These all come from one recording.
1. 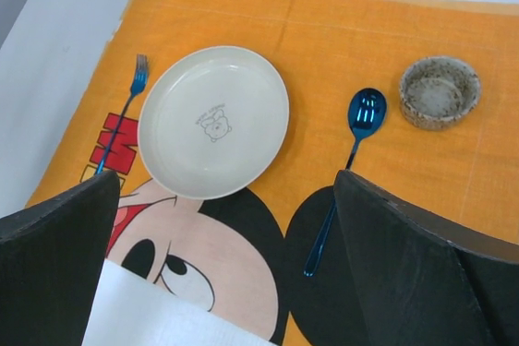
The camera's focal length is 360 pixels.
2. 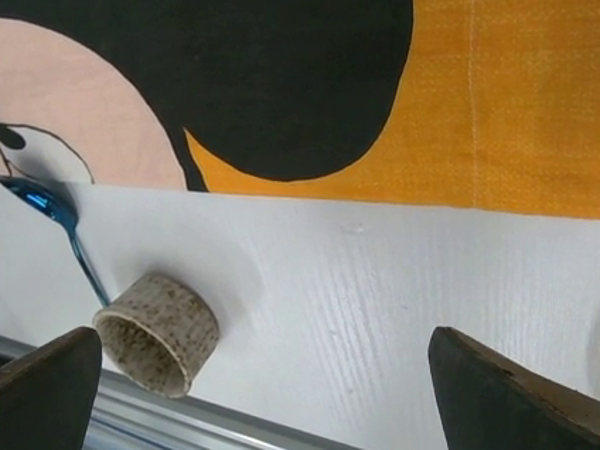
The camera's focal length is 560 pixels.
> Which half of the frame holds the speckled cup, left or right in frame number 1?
right
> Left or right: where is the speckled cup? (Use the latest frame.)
left
